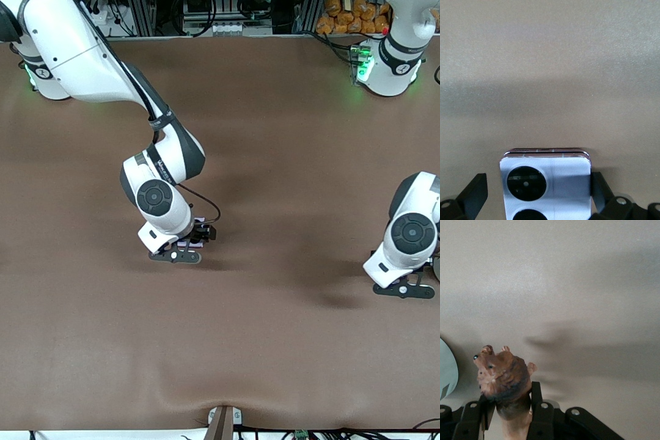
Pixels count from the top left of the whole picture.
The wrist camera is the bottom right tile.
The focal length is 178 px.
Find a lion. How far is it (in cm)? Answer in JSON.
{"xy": [505, 380], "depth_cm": 11.3}
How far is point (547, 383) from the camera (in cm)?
21.9
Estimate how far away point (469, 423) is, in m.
0.093
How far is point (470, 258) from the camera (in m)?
0.206
